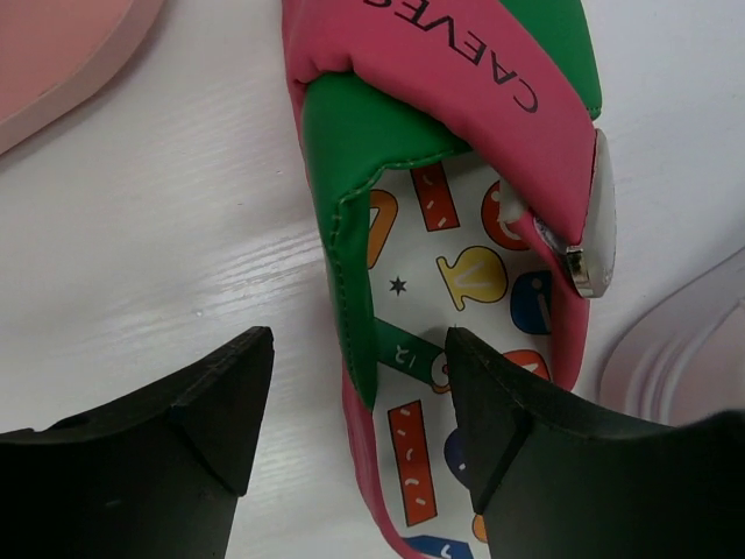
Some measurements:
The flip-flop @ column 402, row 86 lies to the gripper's right.
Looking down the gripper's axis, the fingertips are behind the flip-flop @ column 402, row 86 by 0.4 inches.
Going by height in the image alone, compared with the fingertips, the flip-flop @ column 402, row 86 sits higher.
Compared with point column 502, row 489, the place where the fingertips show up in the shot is higher.
